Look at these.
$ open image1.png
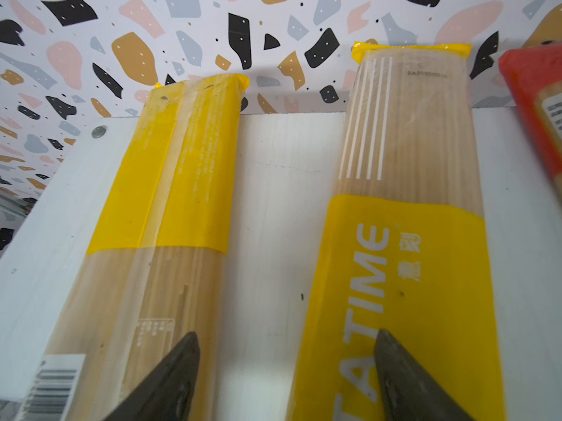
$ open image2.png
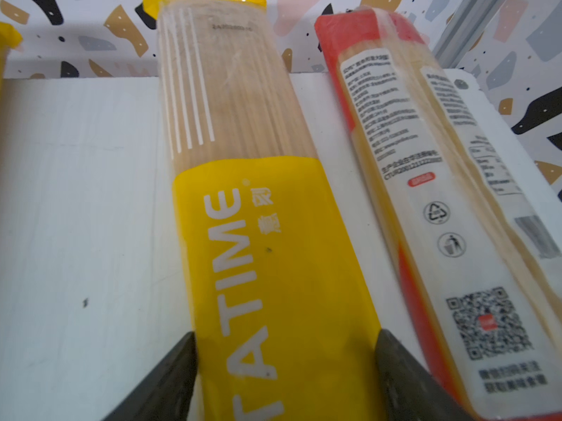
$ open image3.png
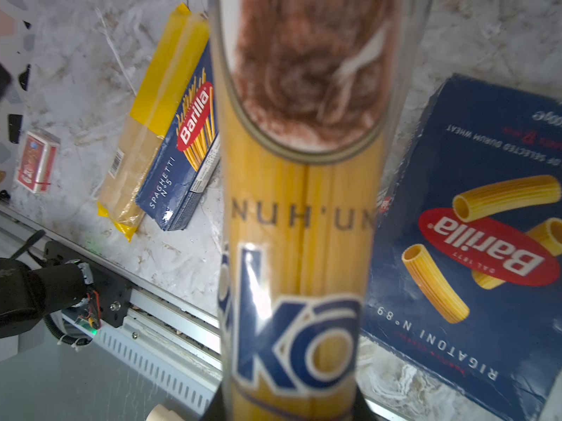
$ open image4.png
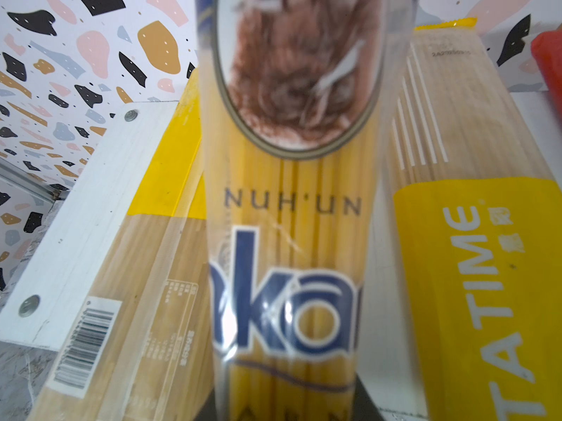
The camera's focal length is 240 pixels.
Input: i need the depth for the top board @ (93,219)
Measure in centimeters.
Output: 18.3
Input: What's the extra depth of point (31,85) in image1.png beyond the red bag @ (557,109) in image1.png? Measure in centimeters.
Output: 22.2
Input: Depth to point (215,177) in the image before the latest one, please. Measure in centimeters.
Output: 32.1
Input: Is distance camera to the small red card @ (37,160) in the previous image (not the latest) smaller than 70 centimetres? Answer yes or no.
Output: yes
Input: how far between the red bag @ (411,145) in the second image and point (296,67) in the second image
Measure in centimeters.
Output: 25.9
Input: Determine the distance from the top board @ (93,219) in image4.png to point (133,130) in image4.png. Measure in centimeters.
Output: 8.3
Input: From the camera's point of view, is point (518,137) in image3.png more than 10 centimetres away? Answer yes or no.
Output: yes
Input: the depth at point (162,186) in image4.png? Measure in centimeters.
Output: 15.3
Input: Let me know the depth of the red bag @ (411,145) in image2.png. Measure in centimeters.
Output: 12.9
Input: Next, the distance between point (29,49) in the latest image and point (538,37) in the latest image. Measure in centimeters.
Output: 59.4
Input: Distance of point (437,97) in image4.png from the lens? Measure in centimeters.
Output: 15.0
